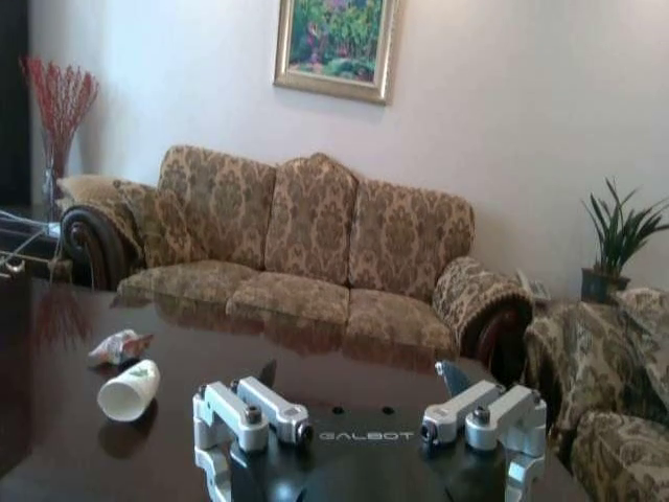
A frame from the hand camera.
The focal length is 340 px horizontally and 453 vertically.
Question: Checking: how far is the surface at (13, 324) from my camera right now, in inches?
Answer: about 35 in

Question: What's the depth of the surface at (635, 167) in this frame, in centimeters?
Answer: about 236 cm

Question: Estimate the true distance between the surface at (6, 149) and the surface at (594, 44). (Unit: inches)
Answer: about 163 in

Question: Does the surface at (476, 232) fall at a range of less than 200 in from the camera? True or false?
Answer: true

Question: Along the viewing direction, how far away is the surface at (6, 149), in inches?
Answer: about 94 in

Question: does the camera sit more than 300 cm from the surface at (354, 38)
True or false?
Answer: false

